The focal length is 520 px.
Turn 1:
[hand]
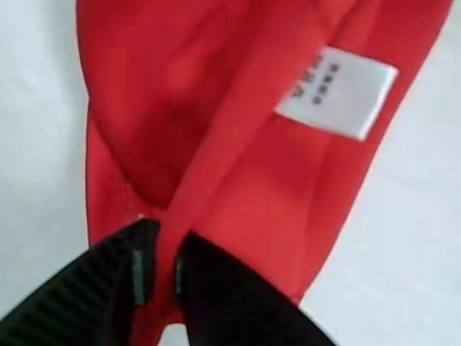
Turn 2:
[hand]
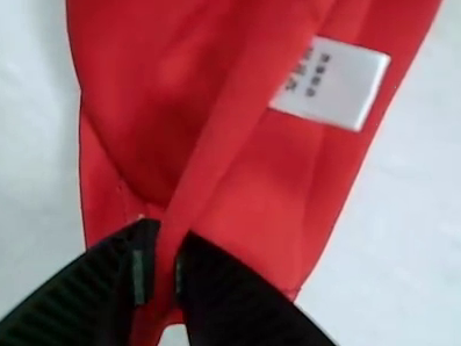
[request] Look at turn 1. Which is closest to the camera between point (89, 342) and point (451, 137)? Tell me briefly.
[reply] Point (89, 342), by the look of it.
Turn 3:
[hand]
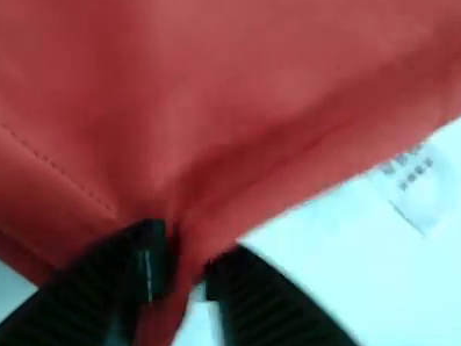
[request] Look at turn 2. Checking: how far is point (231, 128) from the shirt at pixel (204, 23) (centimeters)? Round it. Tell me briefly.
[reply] Somewhere around 3cm.
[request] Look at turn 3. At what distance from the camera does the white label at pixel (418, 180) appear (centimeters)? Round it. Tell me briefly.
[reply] Somewhere near 14cm.
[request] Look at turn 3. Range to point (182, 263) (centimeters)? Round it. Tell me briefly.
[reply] It's roughly 13cm from the lens.
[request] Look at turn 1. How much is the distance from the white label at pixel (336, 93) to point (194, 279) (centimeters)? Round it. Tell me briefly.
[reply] Approximately 6cm.
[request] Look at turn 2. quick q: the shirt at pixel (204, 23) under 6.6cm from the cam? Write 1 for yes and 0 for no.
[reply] 0
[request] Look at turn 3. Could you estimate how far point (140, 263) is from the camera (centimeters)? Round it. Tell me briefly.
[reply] Roughly 12cm from the viewpoint.
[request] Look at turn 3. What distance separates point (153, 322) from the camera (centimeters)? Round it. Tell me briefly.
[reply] It's roughly 13cm from the lens.
